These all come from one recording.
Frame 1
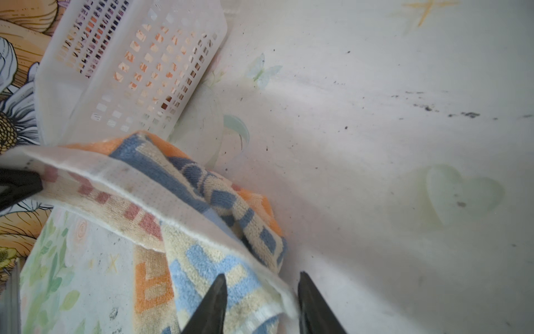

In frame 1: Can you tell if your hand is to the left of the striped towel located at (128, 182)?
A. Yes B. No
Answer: B
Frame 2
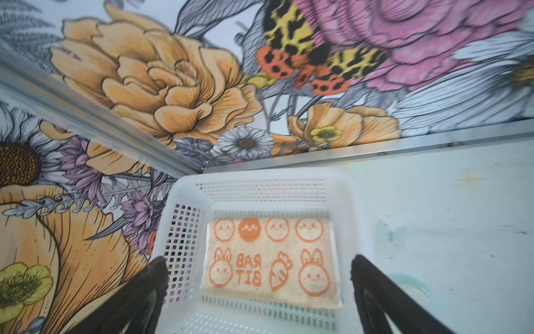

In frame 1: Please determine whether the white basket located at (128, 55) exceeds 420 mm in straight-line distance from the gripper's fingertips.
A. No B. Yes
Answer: A
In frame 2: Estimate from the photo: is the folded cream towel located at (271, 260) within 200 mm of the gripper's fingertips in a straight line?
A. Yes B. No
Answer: B
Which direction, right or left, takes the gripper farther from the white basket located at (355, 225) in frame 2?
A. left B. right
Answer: A
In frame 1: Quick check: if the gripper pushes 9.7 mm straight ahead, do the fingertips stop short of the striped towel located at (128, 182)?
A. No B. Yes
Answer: B
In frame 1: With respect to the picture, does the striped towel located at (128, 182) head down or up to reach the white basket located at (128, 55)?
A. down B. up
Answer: B
